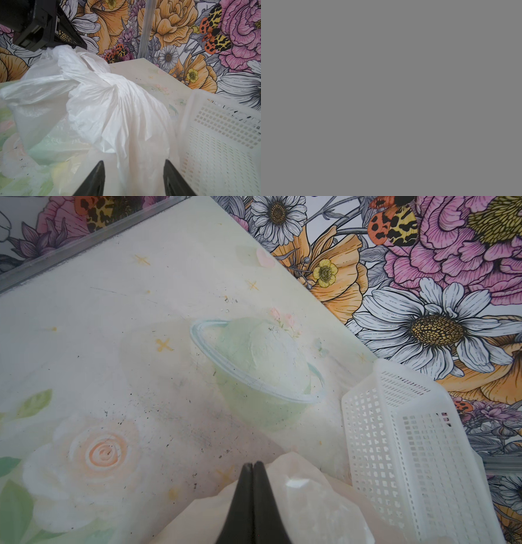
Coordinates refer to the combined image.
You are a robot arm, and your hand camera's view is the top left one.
The knot at pixel [110, 83] sits 13.9 centimeters from the camera.
Seen from the camera, the surface at [177, 17] lies at a depth of 52.9 centimeters.
Of the surface at [171, 111] and the surface at [70, 59], the one nearer the lens is the surface at [70, 59].
Measured from the camera, the surface at [177, 32] is 54.8 centimeters away.
The scene depth at the surface at [196, 6] is 45.6 centimeters.
In the comparison between the surface at [252, 92] and the surface at [131, 92], the closer to the camera is the surface at [131, 92].
The surface at [171, 111] and the knot at pixel [110, 83] are 31.5 centimeters apart.
